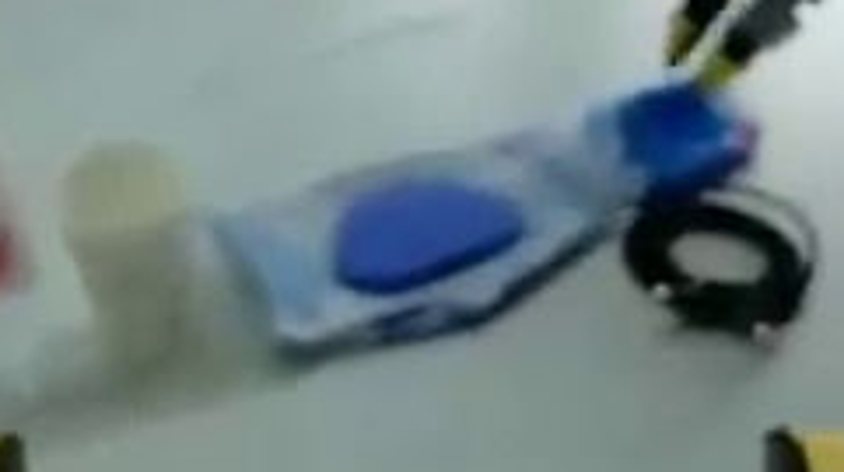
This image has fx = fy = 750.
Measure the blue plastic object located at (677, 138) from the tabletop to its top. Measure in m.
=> About 0.035 m.
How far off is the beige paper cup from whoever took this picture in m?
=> About 0.296 m.
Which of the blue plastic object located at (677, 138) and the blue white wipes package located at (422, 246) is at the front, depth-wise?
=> The blue white wipes package.
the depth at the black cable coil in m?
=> About 0.389 m.
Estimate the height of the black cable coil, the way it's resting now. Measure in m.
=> About 0.016 m.
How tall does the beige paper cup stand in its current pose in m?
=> About 0.080 m.
